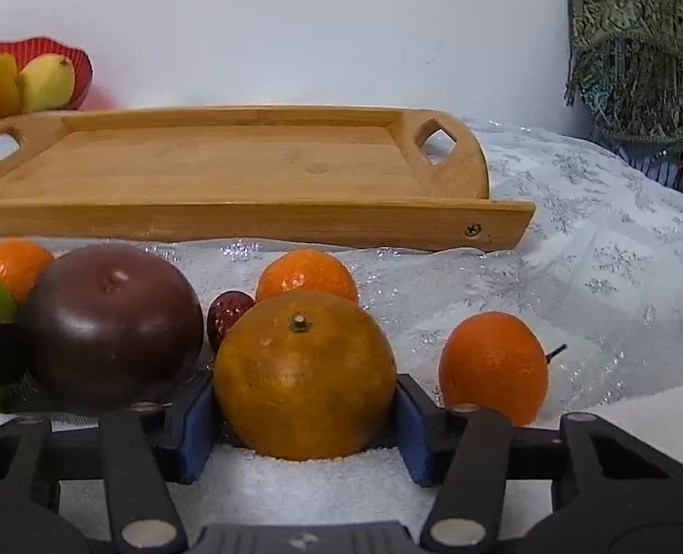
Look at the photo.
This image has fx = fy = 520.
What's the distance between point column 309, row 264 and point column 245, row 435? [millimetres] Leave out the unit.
80

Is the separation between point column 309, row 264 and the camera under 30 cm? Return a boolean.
True

